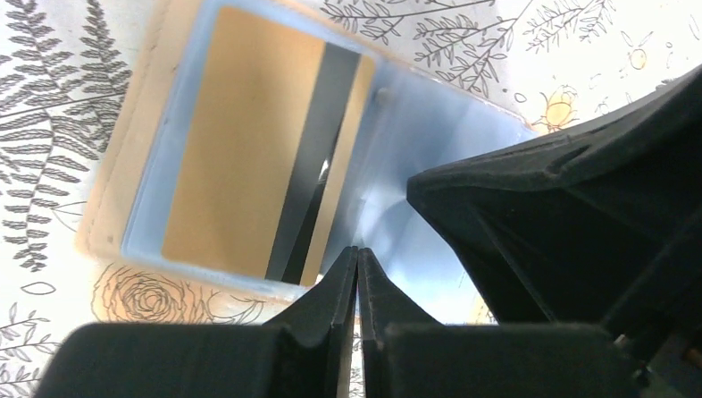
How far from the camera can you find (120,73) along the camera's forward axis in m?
0.128

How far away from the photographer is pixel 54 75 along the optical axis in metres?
0.125

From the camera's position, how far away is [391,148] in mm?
151

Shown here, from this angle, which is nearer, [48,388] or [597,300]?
[48,388]

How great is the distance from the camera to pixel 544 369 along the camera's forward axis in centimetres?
3.0

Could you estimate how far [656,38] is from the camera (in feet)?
0.570

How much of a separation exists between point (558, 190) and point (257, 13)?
0.369 ft

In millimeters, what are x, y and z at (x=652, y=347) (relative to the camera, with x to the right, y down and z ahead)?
(50, 25, 61)

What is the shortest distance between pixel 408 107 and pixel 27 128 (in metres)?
0.129

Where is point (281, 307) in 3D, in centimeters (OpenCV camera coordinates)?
(-2.7, 4.3, 15.2)

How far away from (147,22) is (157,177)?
0.166 feet

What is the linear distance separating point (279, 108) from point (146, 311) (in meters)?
0.088

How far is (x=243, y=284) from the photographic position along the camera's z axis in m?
0.147

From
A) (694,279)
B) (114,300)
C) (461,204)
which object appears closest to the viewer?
(694,279)

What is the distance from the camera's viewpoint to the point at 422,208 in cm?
14.1

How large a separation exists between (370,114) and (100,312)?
0.121 meters

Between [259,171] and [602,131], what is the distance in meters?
0.105

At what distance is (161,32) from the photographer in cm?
12.9

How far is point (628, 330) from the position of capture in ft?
0.223

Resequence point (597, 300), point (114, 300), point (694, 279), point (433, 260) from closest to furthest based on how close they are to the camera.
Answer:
1. point (694, 279)
2. point (597, 300)
3. point (114, 300)
4. point (433, 260)

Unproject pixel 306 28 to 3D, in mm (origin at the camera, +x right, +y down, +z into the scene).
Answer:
(-16, -61, 139)

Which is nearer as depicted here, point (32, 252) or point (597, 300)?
point (597, 300)
